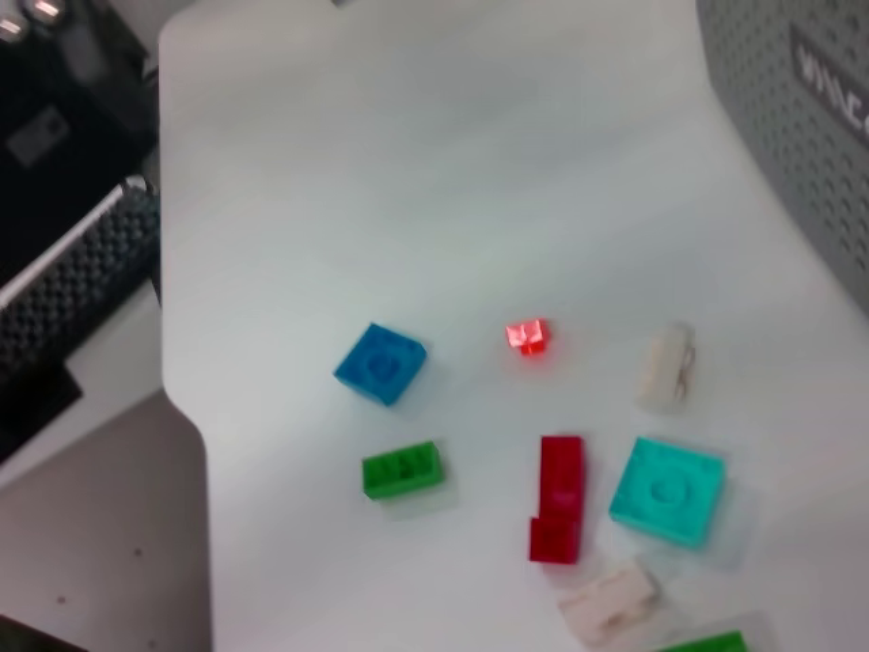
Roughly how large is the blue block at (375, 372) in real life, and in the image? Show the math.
Actual size ≈ 3.3 cm
Opposite edges: (361, 394), (401, 334)
Size in pixels = √((401 − 361)² + (394 − 334)²) = 72 px
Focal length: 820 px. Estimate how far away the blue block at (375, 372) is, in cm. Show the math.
Depth = focal length × actual size / size in pixels = 820 × 3.3 / 72 = 37.6 cm
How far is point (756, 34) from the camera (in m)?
0.287
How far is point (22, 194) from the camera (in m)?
0.713
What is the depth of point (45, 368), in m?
0.780
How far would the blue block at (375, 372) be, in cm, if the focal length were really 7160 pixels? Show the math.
Depth = focal length × actual size / size in pixels = 7160 × 3.3 / 72 = 328.2 cm
